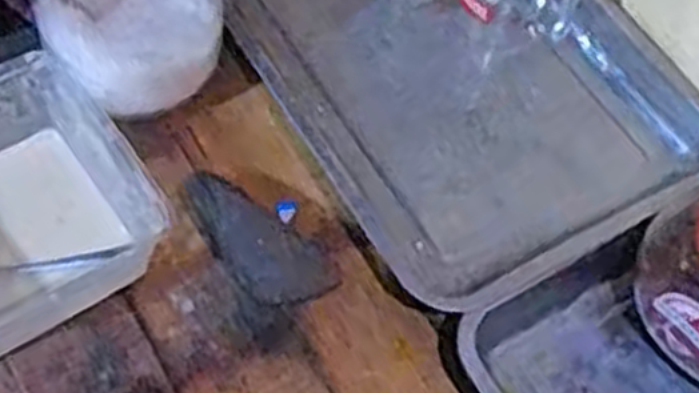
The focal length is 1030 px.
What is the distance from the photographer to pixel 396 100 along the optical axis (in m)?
0.79

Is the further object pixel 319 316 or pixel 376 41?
pixel 376 41

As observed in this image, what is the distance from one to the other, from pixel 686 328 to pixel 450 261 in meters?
0.16

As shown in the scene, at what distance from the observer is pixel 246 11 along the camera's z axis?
0.81 metres

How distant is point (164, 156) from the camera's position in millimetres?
744

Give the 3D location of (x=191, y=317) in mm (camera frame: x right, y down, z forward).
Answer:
(-106, 81, 692)

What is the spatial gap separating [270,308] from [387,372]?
0.09 m

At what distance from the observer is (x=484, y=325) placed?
2.283 ft

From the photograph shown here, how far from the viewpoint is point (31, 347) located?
670 millimetres

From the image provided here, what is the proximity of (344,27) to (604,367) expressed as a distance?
1.089 ft

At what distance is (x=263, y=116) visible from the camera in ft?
2.54

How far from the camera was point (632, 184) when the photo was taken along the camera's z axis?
758mm

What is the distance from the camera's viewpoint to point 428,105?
2.565 feet

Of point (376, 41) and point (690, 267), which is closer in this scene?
point (690, 267)

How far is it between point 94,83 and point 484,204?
29.2cm

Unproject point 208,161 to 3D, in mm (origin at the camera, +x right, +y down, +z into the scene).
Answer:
(-102, -25, 743)

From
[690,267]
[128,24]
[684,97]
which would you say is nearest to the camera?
[690,267]

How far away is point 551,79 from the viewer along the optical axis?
32.81 inches

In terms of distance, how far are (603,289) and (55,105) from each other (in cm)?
40.7

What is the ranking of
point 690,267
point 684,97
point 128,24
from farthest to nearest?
point 684,97 > point 128,24 > point 690,267

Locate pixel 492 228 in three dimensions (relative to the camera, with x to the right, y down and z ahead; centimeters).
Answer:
(10.2, 2.3, 73.7)

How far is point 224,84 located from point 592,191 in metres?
0.29

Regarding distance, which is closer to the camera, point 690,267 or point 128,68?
point 690,267
